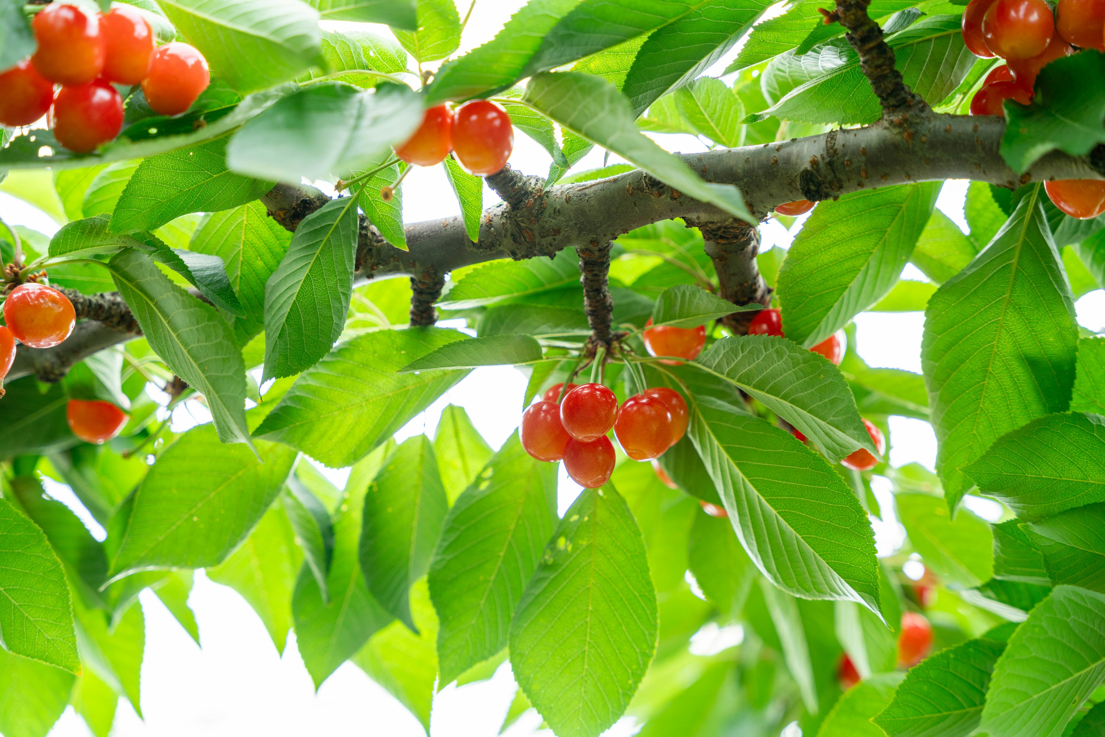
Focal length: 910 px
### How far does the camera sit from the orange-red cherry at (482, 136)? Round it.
0.25 m.

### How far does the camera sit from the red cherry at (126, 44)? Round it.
0.23 m.

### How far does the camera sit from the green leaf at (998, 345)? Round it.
0.33 m.

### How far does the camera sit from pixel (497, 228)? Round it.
0.36 m.

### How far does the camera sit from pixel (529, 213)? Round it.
0.34 m.

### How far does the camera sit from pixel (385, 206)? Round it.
0.32 m.

